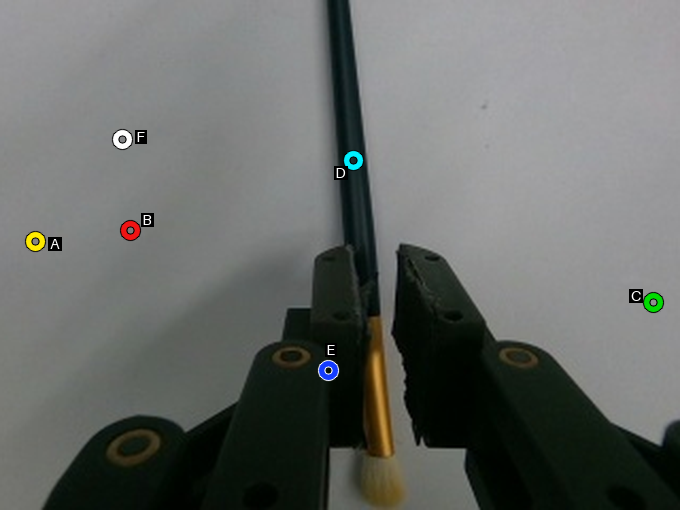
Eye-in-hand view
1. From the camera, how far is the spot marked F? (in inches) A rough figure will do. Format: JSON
{"estimate_in": 5}
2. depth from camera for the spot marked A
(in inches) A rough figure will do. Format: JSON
{"estimate_in": 5}
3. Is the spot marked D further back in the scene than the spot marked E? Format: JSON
{"estimate": true}
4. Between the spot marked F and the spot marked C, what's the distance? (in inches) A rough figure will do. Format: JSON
{"estimate_in": 6}
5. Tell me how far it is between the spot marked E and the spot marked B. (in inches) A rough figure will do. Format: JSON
{"estimate_in": 3}
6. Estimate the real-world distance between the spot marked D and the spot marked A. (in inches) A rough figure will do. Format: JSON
{"estimate_in": 3}
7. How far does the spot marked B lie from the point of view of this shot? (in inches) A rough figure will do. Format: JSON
{"estimate_in": 5}
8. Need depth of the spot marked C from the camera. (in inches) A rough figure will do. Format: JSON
{"estimate_in": 5}
